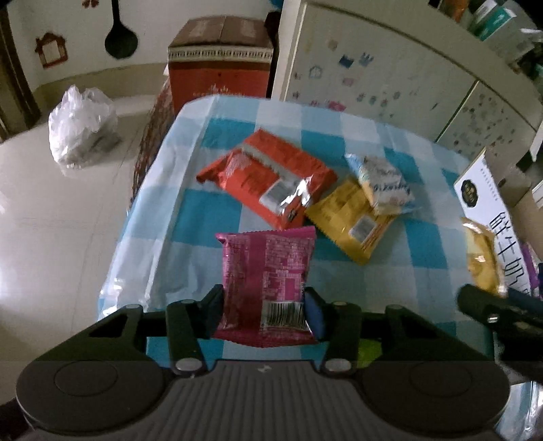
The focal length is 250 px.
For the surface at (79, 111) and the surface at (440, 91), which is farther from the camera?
The surface at (79, 111)

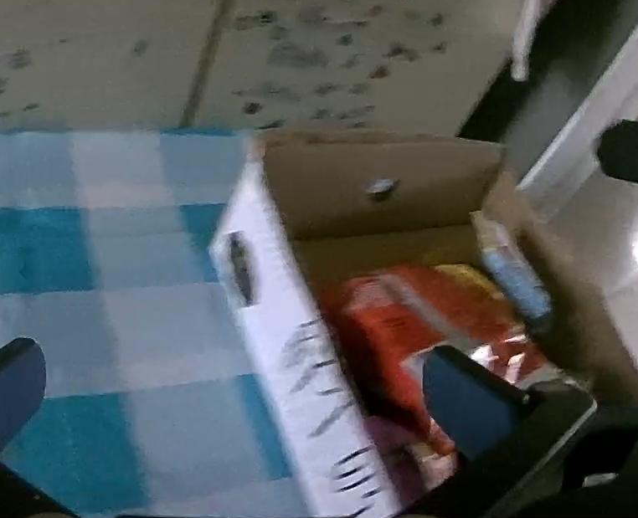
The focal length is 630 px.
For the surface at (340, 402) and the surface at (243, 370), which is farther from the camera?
The surface at (243, 370)

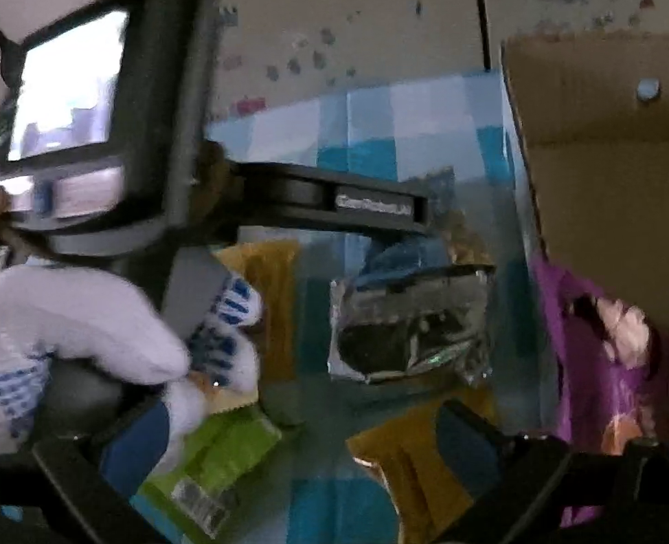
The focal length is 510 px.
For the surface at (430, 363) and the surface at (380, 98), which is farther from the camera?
The surface at (380, 98)

